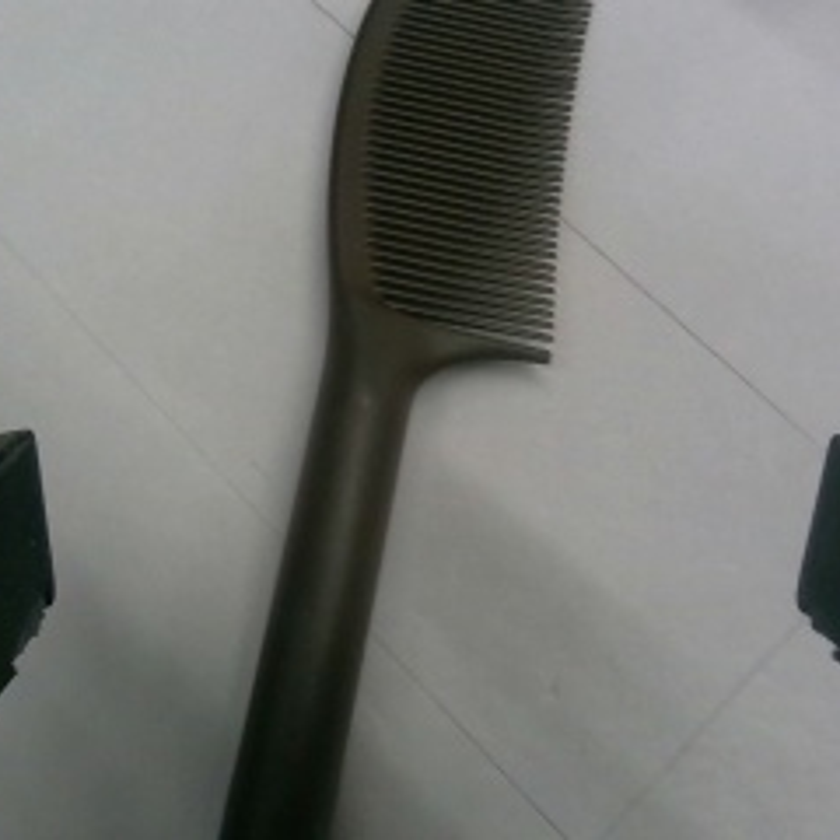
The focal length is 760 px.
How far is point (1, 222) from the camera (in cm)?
16.9
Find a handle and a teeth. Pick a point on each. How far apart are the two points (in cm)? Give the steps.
Handle: pixel (285, 789), depth ≈ 13.1 cm
Teeth: pixel (474, 89), depth ≈ 16.5 cm
Difference in the image plane ≈ 14.1 cm
Depth difference = 16.5 − 13.1 = 3.4 cm
Distance = √(difference in the image plane² + depth difference²) = √(14.1² + 3.4²) = 14.5 cm
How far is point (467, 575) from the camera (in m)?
0.151
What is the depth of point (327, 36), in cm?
17.7
